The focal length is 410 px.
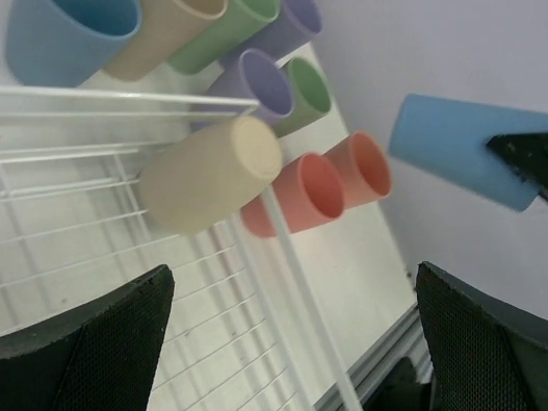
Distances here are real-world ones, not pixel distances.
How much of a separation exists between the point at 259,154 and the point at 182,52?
23.1cm

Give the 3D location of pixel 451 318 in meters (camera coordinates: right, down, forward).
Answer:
(0.049, 0.032, 0.109)

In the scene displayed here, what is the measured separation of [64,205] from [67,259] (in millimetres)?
46

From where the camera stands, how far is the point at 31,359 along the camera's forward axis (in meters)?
0.072

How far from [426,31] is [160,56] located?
20.58 inches

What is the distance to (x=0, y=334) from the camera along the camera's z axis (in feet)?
0.920

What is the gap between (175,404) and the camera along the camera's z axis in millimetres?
346

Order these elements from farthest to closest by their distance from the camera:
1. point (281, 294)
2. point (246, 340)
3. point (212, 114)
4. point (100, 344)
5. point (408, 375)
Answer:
point (408, 375) > point (281, 294) > point (246, 340) > point (212, 114) > point (100, 344)

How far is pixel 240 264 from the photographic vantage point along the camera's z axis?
1.493 ft

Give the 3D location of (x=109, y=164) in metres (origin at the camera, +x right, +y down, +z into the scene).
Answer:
(-0.152, -0.037, 0.386)

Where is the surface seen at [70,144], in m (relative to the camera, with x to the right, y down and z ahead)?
(-0.178, -0.053, 0.366)

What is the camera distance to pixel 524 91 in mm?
640

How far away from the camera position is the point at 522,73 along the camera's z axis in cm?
63.8

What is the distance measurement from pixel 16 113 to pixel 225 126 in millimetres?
126

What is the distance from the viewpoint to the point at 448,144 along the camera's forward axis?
1.114 ft

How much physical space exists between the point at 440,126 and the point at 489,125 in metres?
0.038

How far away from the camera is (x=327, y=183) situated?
1.543 feet

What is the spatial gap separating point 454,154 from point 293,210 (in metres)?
0.164

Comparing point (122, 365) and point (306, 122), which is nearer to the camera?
point (122, 365)

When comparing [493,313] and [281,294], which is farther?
[281,294]

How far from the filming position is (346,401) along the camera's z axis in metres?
0.356

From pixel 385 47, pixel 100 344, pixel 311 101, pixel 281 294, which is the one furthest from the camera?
pixel 385 47

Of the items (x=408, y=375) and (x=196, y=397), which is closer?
(x=196, y=397)
